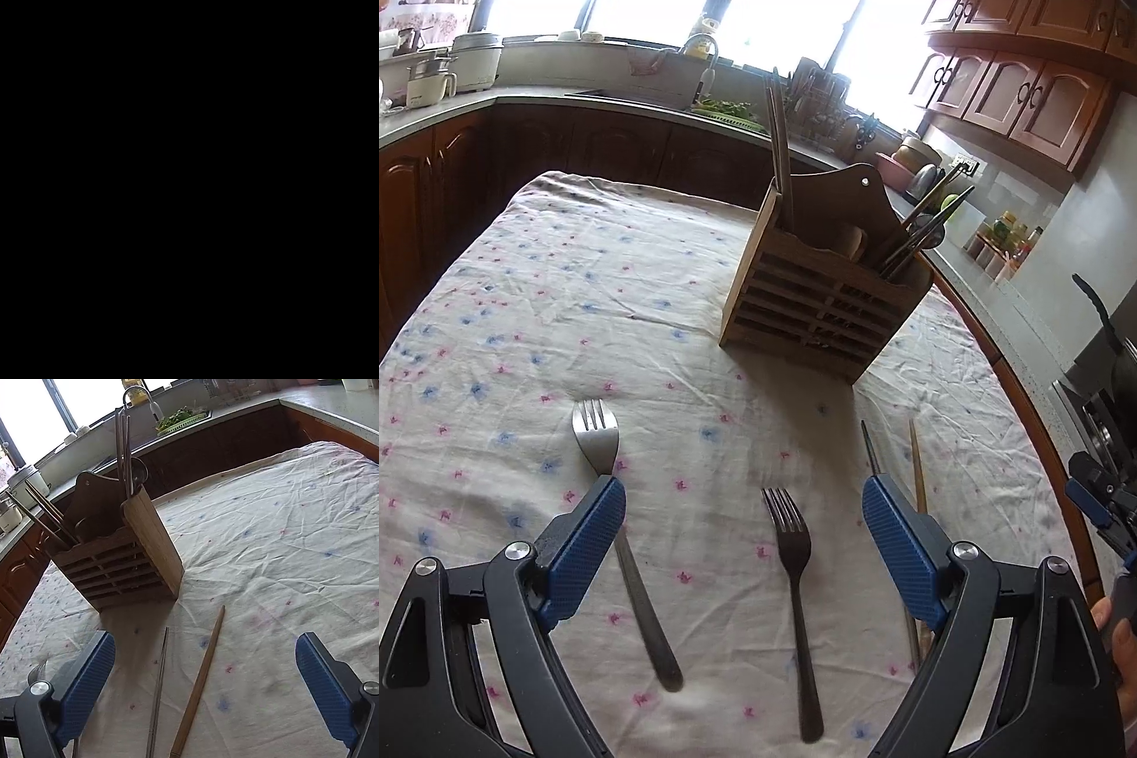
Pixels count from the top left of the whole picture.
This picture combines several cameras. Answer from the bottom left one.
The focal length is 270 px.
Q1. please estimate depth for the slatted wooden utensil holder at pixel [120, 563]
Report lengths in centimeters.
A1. From the viewpoint of this photo, the slatted wooden utensil holder at pixel [120, 563] is 31.8 cm away.

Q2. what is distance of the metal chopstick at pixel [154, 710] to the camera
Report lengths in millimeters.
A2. From where the picture was taken, the metal chopstick at pixel [154, 710] is about 229 mm away.

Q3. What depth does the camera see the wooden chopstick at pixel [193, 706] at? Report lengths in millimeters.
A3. The distance between the lens and the wooden chopstick at pixel [193, 706] is 218 mm.

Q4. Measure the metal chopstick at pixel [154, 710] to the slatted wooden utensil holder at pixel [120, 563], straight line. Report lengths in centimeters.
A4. Between the metal chopstick at pixel [154, 710] and the slatted wooden utensil holder at pixel [120, 563], the distance is 17.6 cm.

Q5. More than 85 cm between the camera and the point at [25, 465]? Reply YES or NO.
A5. YES

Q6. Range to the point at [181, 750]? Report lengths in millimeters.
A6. The camera is separated from the point at [181, 750] by 187 mm.

